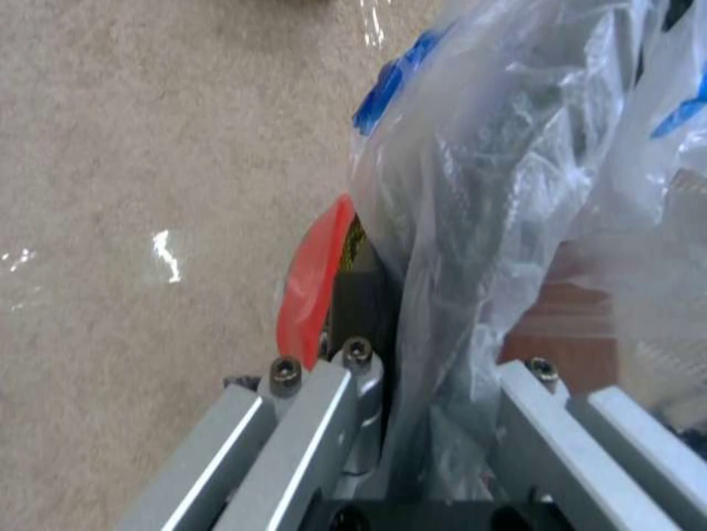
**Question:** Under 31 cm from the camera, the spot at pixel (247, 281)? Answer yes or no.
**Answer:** No

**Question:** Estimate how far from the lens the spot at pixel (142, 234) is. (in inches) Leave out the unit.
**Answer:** 14.6

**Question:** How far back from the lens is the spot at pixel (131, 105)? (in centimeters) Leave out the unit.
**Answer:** 38.0

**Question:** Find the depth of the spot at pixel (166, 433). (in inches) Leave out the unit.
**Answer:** 14.0

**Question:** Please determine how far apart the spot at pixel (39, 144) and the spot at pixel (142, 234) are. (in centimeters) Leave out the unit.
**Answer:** 11.5

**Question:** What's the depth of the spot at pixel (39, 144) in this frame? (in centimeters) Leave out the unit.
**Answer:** 35.3

